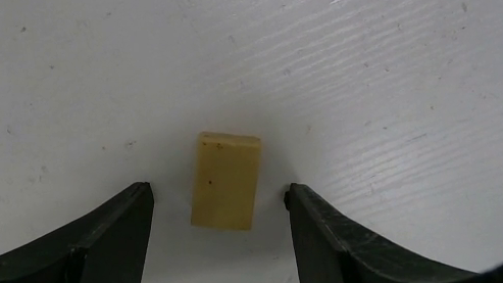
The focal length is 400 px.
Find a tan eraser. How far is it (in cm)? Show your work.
Location: (227, 157)
Endpoints: (221, 229), (230, 135)
Span in the image = sqrt((230 - 221)^2 + (229 - 135)^2) = 94 px
True span: about 3.4 cm
Depth = focal length * true span / span in the image = 400 * 3.4 / 94 = 14.5 cm
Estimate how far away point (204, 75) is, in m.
0.14
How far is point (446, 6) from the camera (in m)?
0.13
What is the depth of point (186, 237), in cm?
15.7
